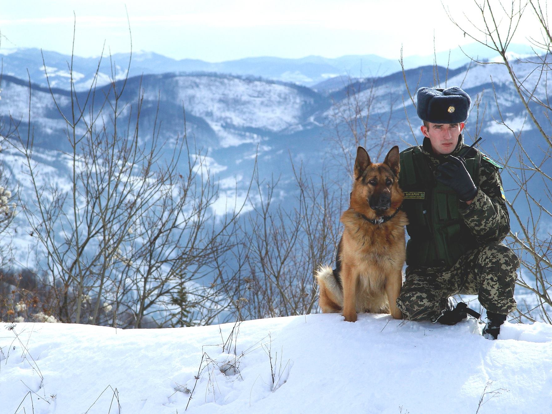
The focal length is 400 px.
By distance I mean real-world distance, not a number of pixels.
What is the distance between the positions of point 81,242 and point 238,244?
3964 mm

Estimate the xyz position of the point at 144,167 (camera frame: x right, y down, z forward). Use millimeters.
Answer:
(-2862, -853, 8779)

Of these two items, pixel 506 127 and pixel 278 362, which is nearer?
pixel 278 362

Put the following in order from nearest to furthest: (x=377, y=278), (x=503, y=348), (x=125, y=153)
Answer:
(x=503, y=348)
(x=377, y=278)
(x=125, y=153)

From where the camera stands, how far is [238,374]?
3093mm

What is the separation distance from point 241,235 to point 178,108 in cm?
1709

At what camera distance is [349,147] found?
10395 millimetres

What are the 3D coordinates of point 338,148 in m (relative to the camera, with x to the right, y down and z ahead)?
(1.93, -1.81, 12.42)

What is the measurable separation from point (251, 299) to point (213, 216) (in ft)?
10.3

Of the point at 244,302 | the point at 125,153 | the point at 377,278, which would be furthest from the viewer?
the point at 125,153

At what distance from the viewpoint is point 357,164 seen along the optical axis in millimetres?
3616

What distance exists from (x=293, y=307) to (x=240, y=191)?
24.8m

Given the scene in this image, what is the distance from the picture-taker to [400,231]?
351 cm

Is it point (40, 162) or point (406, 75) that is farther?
point (40, 162)

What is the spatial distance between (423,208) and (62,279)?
908 cm

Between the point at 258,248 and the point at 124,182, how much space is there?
4246 millimetres

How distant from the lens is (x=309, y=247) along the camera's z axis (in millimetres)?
11429

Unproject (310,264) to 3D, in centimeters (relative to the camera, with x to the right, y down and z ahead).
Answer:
(98, 167, 1165)

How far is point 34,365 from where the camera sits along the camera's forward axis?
336 centimetres

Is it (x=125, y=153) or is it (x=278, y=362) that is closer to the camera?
(x=278, y=362)

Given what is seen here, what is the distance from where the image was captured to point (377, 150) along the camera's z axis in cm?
1192

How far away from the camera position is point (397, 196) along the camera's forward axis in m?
3.52

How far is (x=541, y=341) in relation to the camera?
3.17m
